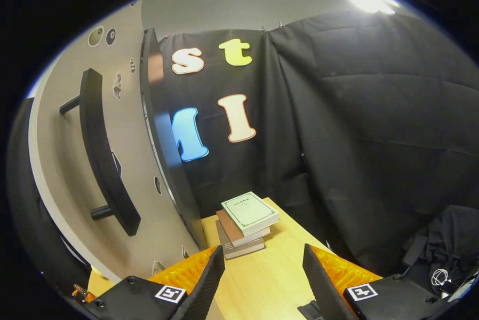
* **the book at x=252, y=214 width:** 165 mm
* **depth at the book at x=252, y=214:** 678 mm
